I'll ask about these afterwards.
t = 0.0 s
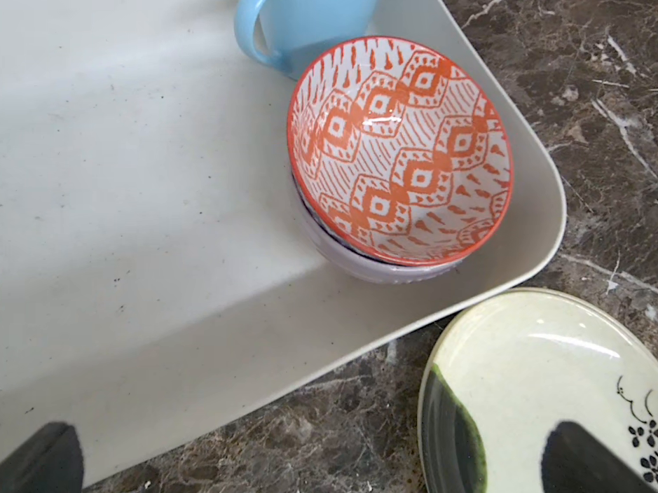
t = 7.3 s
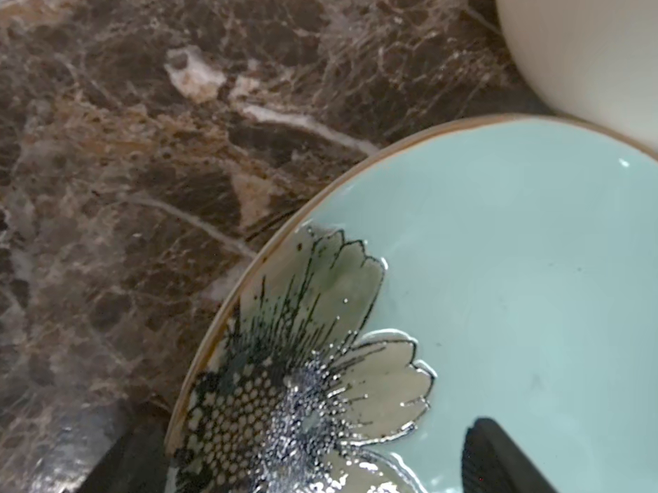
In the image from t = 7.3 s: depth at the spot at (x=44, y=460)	12.4 cm
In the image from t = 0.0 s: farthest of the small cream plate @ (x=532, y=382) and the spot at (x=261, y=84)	the spot at (x=261, y=84)
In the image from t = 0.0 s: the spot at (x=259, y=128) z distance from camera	31.6 cm
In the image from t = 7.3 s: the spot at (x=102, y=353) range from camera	12.6 cm
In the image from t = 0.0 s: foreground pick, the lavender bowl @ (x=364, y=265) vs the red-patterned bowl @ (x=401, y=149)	the lavender bowl
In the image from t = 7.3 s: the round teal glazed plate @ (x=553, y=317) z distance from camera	14.8 cm
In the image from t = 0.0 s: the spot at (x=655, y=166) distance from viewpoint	35.4 cm
